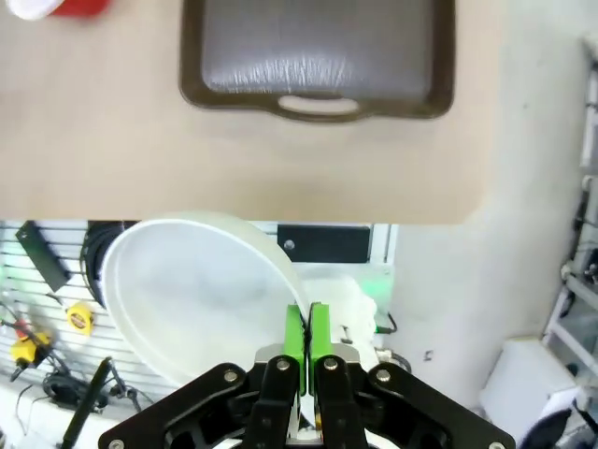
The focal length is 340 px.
> Which is farther from the spot the photo was taken from, the point at x=580, y=98 or the point at x=55, y=163?
the point at x=580, y=98
> Which one is closer to the lens, the point at x=550, y=312 or the point at x=95, y=409, in this image?
the point at x=95, y=409
> Depth reading at the point at x=266, y=320, in cm?
around 17.6 cm
> Checking: how far is the point at x=377, y=108 from my camera right now, in cm?
around 32.8 cm
